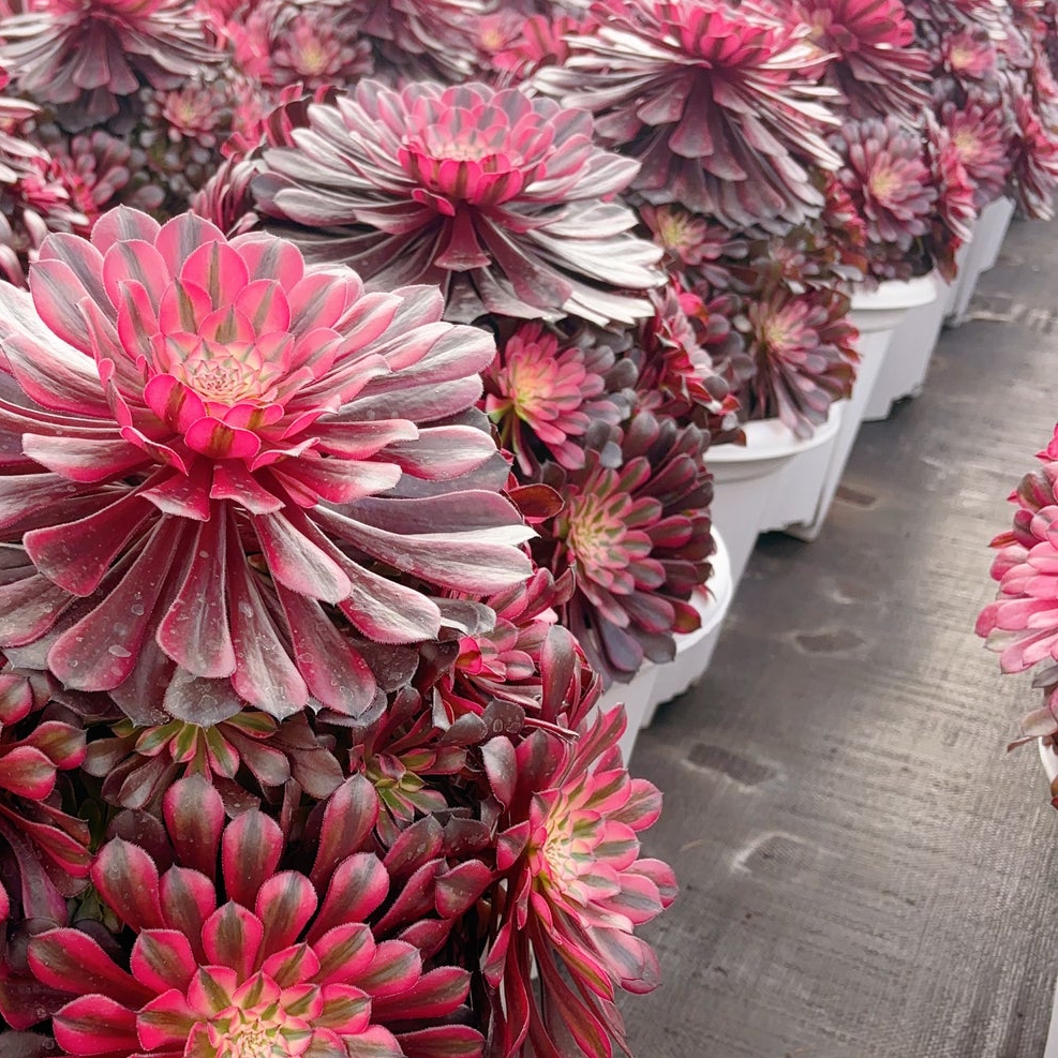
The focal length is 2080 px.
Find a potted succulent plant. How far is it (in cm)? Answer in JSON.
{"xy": [550, 330], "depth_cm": 88.3}
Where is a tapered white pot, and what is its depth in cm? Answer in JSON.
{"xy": [867, 381], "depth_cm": 145.8}
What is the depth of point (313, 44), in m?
1.334
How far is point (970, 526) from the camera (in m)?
1.502
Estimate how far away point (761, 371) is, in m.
1.124
